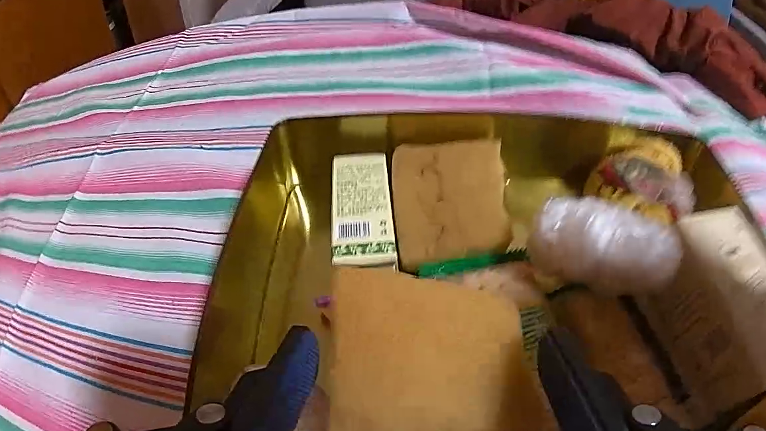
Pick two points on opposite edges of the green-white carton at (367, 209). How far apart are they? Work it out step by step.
Real size ≈ 3.0 cm
Endpoints: (331, 209), (392, 209)
Size in the image = 392 - 331 = 61 px
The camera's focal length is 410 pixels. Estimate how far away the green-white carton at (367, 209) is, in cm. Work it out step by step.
Depth = focal length * real size / size in the image = 410 * 3.0 / 61 = 20.2 cm
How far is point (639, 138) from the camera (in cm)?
21.8
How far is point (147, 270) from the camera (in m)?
0.200
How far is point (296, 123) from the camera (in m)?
0.213
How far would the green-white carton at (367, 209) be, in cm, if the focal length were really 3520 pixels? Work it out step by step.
Depth = focal length * real size / size in the image = 3520 * 3.0 / 61 = 173.1 cm
